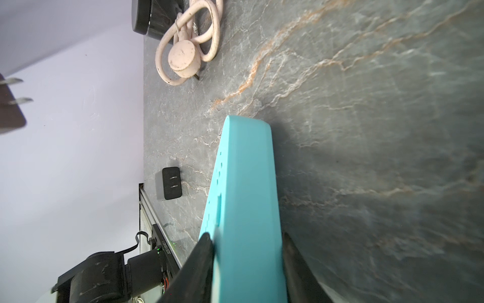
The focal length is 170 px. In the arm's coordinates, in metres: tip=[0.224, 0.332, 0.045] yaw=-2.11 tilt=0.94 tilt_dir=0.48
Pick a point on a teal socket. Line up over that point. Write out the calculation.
Teal socket: pixel (246, 196)
Where the gripper would land: (287, 222)
Gap right in the picture ≈ 0.006 m (measured in the arm's xy plane; from this camera angle, the point appears left of the landing spot)
Gap up in the picture ≈ 0.027 m
Picture right, in the arm's axes = (cos(yaw), sin(yaw)) = (cos(-2.11), sin(-2.11)) = (-0.513, -0.858)
Picture up, in the arm's axes = (-sin(yaw), cos(yaw)) = (0.858, -0.513)
Move = gap right · picture right + gap up · picture up = 0.006 · (-0.513, -0.858) + 0.027 · (0.858, -0.513) = (0.020, -0.019) m
Goal = tip + move = (0.224, 0.332) + (0.020, -0.019) = (0.244, 0.313) m
Distance to move = √(0.020² + (-0.019)²) = 0.028 m
Lined up to begin with (within 0.02 m)? 0.028 ≥ 0.02, so no
